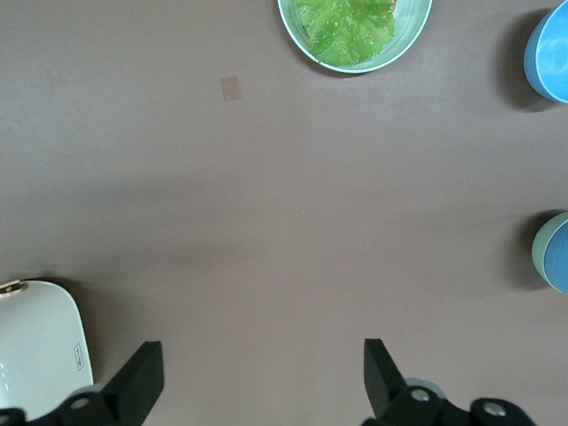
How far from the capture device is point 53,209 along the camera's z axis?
19.41 inches

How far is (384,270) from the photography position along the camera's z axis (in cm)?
54.9

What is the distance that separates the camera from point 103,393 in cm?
11.3

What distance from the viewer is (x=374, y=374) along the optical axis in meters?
0.130

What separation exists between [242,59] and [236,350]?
44.8cm

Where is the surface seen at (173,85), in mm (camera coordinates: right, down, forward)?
(-153, -177, 461)

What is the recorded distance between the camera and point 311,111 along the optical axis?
0.481 m

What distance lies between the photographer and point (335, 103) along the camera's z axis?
48.0 cm

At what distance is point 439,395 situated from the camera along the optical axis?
0.344ft

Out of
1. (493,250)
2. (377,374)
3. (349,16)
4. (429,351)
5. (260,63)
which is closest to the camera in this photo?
(377,374)

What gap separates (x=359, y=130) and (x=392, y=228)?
0.523 ft

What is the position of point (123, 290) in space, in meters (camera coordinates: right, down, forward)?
(-0.253, 0.115, 0.531)

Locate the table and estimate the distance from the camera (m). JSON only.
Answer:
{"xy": [263, 382], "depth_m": 0.589}

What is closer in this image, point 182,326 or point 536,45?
point 536,45

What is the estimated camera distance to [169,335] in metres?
0.556

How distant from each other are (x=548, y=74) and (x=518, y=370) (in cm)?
49.8

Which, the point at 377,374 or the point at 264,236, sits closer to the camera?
the point at 377,374

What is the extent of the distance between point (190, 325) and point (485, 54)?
0.595m
